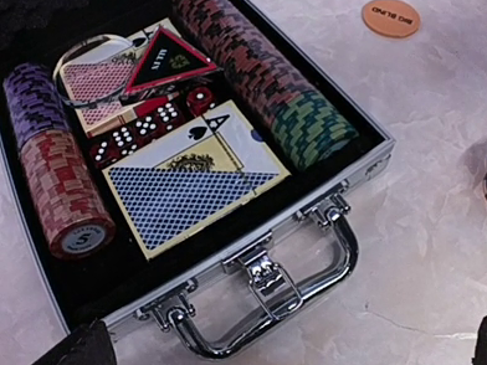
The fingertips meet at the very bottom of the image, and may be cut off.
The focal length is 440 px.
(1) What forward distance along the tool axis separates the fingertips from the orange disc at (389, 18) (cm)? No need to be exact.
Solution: 29
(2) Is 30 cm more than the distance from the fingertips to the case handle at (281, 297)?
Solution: yes
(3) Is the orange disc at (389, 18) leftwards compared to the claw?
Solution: no
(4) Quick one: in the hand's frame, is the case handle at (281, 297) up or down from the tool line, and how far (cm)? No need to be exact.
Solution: 8 down
